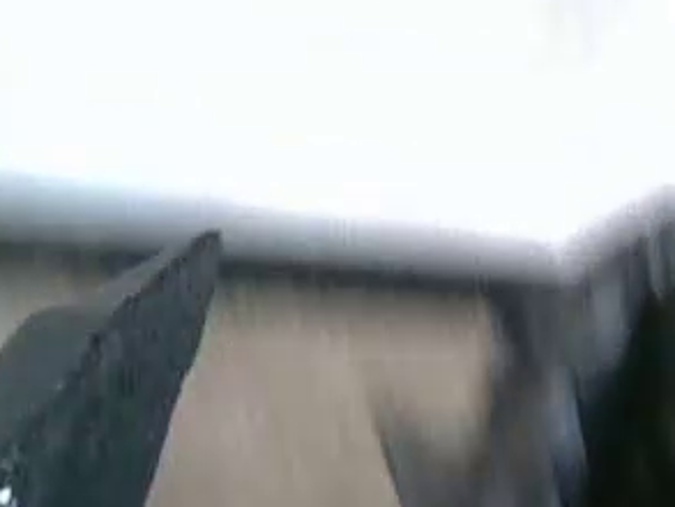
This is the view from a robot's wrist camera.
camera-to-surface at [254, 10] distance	37.8 cm
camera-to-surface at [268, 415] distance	54.2 cm
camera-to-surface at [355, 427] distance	54.7 cm
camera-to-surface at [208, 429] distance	53.1 cm
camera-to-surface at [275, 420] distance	54.3 cm
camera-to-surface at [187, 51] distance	38.5 cm
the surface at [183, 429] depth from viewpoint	52.7 cm
